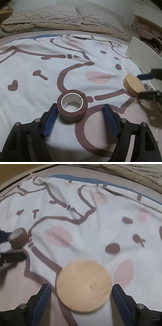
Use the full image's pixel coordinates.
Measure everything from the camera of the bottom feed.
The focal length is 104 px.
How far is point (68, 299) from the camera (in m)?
0.112
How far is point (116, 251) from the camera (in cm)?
15.7
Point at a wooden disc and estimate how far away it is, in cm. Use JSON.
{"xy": [84, 285], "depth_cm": 11.8}
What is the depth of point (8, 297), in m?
0.122
